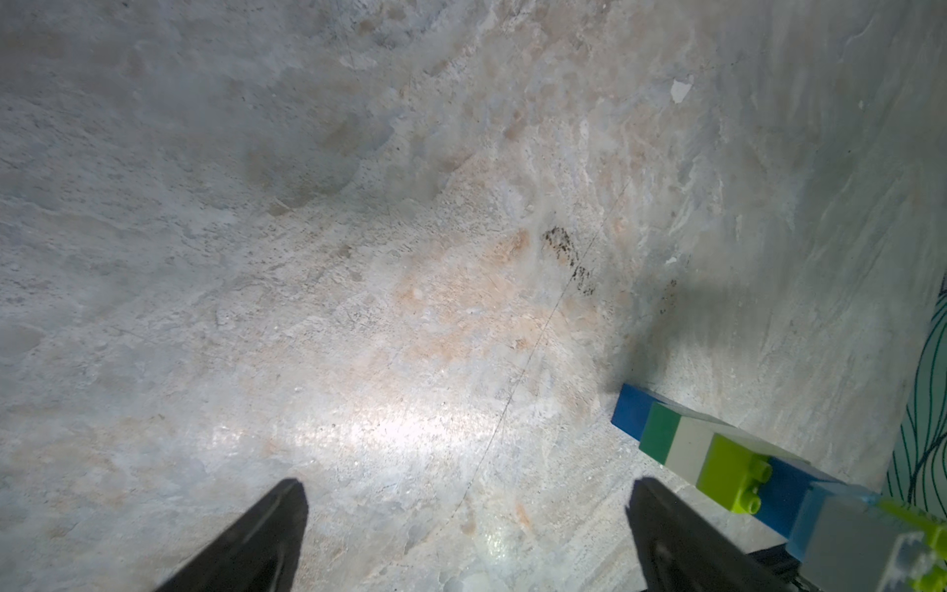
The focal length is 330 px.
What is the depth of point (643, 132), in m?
0.232
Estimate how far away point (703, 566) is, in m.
0.067
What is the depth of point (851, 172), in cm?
33.2
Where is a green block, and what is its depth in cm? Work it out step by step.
Pixel: (738, 469)
Opposite edges: (723, 506), (746, 447)
Size in pixels = √((746 − 723)² + (506 − 447)²) = 63 px
True size ≈ 3.2 cm
Distance from the camera = focal length × true size / size in pixels = 330 × 3.2 / 63 = 16.8 cm
